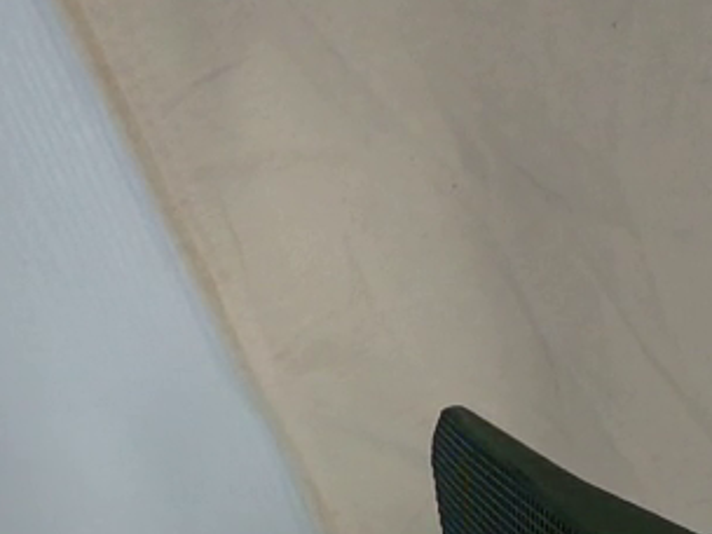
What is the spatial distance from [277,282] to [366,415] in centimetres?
5.6

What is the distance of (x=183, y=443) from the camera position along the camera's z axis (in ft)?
0.99

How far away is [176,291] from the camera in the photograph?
27.0 cm

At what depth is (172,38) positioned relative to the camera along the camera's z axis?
0.23m

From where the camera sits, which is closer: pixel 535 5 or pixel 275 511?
pixel 535 5

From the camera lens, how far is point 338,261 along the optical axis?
262 millimetres

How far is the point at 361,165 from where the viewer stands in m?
0.25

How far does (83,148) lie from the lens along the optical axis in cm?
24.7

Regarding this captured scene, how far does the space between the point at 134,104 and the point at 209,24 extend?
3.0cm

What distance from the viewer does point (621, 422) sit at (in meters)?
0.29

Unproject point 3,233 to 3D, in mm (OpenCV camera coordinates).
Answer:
(-105, -10, 262)

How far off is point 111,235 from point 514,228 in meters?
0.11

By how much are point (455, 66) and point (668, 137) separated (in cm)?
5.6

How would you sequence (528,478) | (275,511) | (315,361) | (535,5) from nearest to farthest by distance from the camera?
1. (528,478)
2. (535,5)
3. (315,361)
4. (275,511)

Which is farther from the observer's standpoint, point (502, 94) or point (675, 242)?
point (675, 242)

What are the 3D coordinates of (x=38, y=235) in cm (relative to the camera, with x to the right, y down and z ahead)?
(-9.4, -1.0, 26.2)

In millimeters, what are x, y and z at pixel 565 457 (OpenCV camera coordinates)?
(65, 60, 298)

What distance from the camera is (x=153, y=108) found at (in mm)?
239

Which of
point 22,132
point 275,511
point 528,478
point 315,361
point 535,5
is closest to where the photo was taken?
point 528,478

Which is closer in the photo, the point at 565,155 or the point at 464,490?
the point at 464,490

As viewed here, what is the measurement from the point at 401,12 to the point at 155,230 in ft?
0.30

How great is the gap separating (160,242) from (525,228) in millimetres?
102

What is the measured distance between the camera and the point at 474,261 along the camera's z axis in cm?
26.1
